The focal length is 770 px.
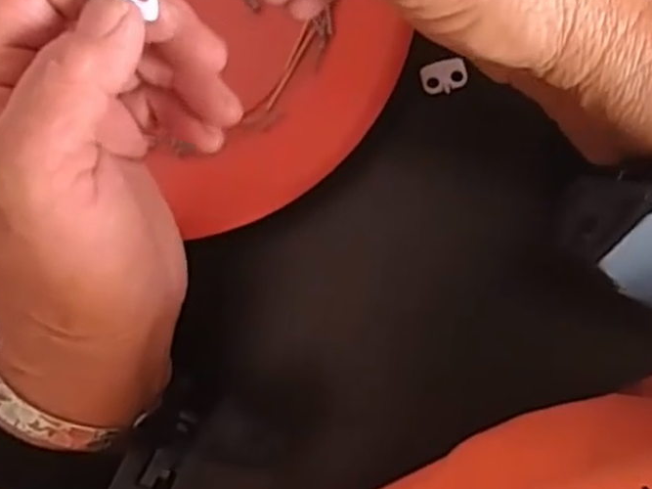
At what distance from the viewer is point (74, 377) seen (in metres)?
0.224

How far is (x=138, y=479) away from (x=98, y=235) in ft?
0.244

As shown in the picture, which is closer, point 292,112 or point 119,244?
point 119,244

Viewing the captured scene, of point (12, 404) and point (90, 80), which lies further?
point (12, 404)

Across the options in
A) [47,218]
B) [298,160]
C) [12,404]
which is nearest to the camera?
[47,218]

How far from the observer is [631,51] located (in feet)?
0.673

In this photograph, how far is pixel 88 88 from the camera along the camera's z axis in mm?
202

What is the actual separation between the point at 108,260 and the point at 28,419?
2.12 inches

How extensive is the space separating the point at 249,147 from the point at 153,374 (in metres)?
0.106

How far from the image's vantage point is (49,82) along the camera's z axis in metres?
0.197

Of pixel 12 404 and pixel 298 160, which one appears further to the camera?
pixel 298 160

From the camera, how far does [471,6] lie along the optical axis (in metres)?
0.199

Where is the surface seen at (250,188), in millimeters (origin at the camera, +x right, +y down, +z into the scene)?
(-29, -22, 301)

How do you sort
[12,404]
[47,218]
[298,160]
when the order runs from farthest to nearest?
1. [298,160]
2. [12,404]
3. [47,218]

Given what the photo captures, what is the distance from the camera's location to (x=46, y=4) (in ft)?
0.703

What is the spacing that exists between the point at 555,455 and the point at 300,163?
0.456ft

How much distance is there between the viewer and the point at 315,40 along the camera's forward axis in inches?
12.51

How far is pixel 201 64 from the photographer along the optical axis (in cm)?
23.9

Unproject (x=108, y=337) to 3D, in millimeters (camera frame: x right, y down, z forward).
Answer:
(-60, 25, 223)

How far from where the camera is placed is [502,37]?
204 millimetres

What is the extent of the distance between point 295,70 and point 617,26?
0.148m

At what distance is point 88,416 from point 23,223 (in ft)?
0.210

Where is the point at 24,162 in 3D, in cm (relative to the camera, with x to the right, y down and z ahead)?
(-7.2, -2.0, 19.3)
